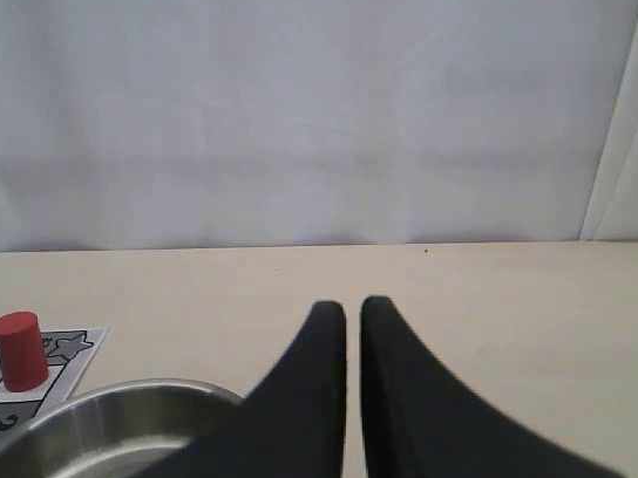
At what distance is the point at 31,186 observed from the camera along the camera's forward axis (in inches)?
27.38

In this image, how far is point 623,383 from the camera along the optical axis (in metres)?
0.478

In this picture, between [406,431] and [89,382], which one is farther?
[89,382]

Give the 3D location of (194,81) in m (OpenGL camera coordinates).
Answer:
(-0.139, 0.176, -0.640)

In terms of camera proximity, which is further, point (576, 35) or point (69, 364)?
point (576, 35)

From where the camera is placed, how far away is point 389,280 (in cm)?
64.8

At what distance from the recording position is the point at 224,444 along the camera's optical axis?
0.068 m

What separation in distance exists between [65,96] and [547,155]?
1.833 feet

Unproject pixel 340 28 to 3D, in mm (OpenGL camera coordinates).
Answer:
(23, 228, -614)

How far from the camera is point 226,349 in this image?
530mm

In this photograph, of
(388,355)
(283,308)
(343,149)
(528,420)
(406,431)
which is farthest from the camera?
(343,149)

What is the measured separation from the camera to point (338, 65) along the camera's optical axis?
0.632 m

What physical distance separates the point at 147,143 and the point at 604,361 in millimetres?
523

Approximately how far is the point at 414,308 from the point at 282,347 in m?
0.145

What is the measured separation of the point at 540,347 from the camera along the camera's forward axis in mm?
526

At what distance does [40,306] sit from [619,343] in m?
0.564

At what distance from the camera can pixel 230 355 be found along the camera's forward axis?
1.708 ft

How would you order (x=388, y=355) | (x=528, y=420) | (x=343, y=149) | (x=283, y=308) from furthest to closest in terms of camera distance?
(x=343, y=149), (x=283, y=308), (x=528, y=420), (x=388, y=355)

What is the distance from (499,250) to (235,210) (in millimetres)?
331

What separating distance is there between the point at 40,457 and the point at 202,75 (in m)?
0.409

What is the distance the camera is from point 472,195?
707mm

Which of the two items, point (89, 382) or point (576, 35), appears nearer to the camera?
point (89, 382)

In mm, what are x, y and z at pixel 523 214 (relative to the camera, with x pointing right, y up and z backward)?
(256, 30, -719)
